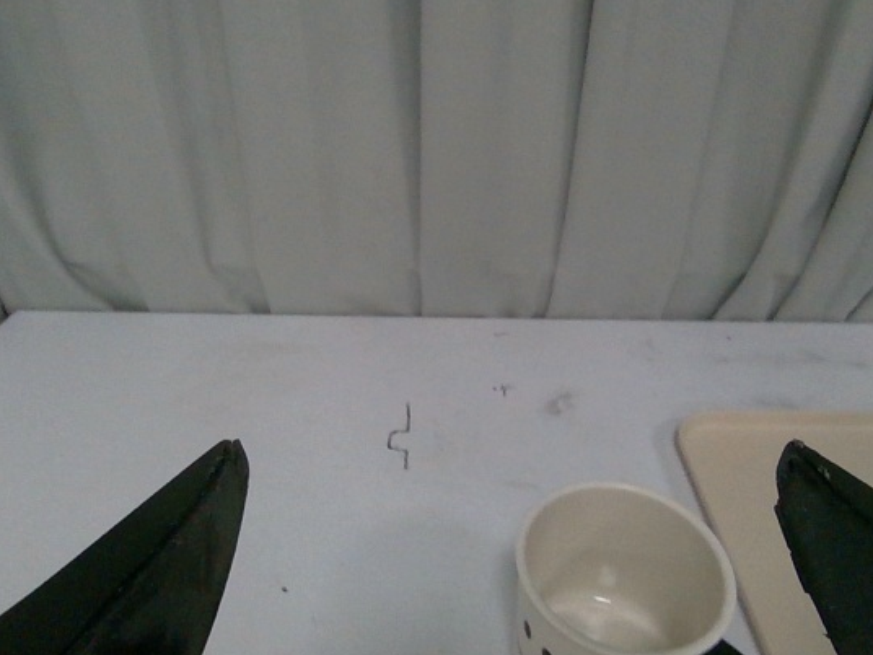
What direction, left or right, puts the gripper in line with the mug? Use a full sentence.
=> Relative to the gripper, the mug is on the right.
How far forward, along the gripper's axis, is the mug from the tips of the jaws? Use a full sentence.
=> Projected onto the approach axis, the distance from the fingertips to the mug comes to 15.4 centimetres.
As seen by the hand camera, should the hand move up or down to line up on the mug? Use a full sentence.
=> Aiming the end effector at the mug requires, in the camera image, a move down.
